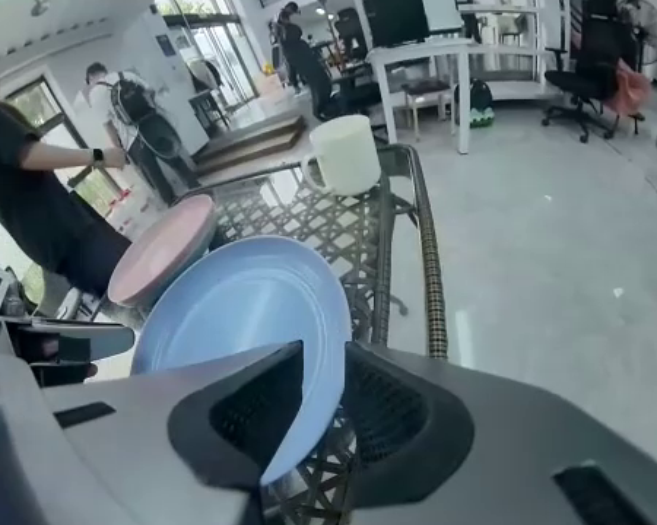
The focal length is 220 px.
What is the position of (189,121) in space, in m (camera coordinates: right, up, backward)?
(-2.154, 2.110, -2.643)

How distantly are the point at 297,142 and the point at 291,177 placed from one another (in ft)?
7.351

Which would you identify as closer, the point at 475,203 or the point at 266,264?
the point at 266,264

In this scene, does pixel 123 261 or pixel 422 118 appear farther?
pixel 422 118

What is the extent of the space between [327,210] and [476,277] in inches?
31.89

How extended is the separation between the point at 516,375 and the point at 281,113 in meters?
3.463

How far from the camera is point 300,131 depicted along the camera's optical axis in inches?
93.87

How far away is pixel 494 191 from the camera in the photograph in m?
1.026

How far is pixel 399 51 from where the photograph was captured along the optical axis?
0.863m

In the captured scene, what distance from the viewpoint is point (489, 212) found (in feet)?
3.180

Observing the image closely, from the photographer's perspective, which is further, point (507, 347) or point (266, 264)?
point (507, 347)

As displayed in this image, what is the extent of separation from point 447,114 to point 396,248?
216.5 centimetres

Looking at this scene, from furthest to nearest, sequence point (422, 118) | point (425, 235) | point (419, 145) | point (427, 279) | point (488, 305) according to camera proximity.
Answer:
point (422, 118) > point (419, 145) > point (488, 305) > point (425, 235) > point (427, 279)

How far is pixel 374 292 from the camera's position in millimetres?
217

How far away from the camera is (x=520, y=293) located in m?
0.722

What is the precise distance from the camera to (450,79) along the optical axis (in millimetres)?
1139

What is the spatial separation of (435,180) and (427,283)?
1287 mm

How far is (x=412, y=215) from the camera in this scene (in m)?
0.266

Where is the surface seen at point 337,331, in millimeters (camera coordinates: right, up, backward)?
(7, -54, -171)

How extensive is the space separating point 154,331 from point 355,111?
1720 millimetres

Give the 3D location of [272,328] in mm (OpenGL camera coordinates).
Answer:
(-50, -60, -192)

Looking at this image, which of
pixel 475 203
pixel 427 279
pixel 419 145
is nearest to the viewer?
pixel 427 279

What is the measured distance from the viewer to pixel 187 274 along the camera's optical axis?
25.5 cm
